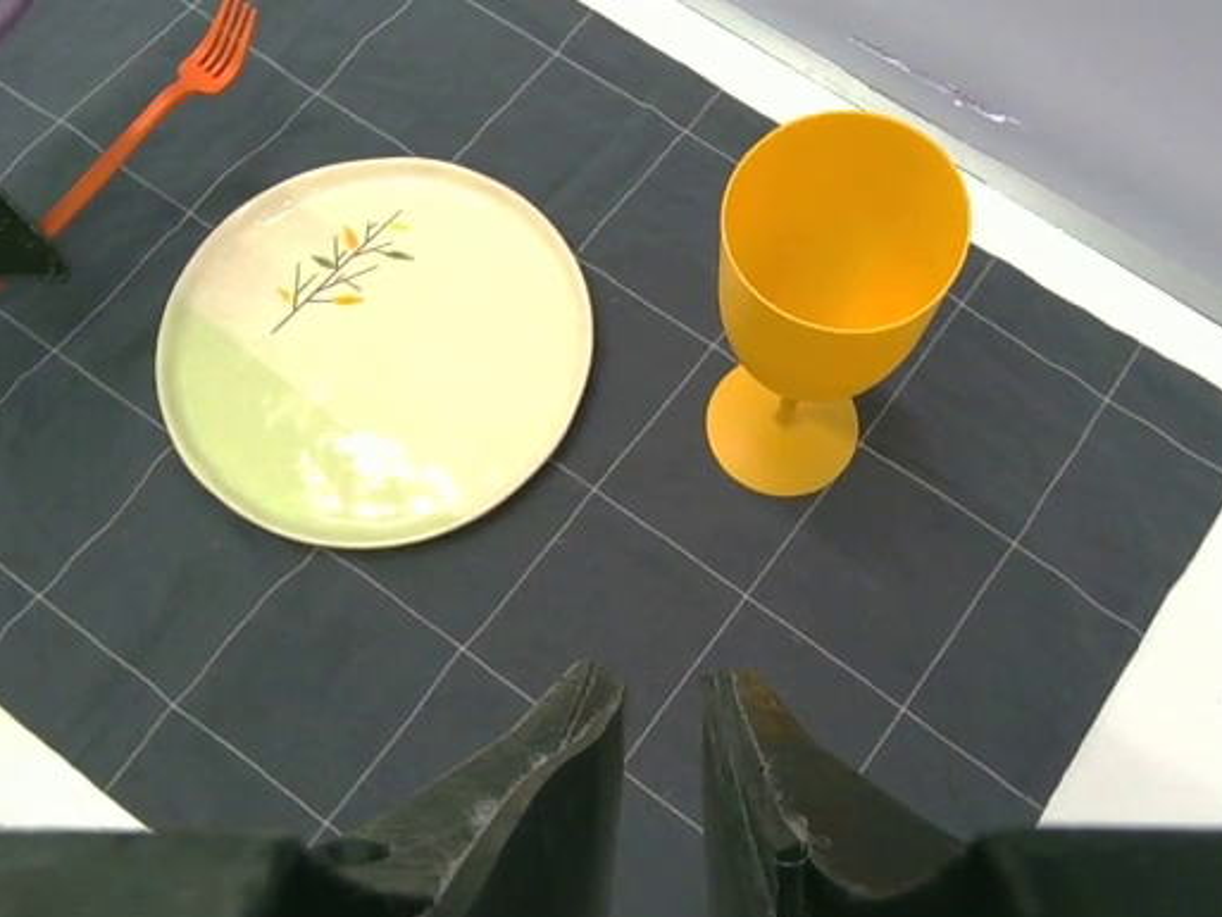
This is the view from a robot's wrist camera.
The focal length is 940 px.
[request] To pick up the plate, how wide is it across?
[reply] Around 211 mm
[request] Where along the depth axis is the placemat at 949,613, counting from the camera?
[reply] Around 434 mm
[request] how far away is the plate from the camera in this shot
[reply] Around 461 mm
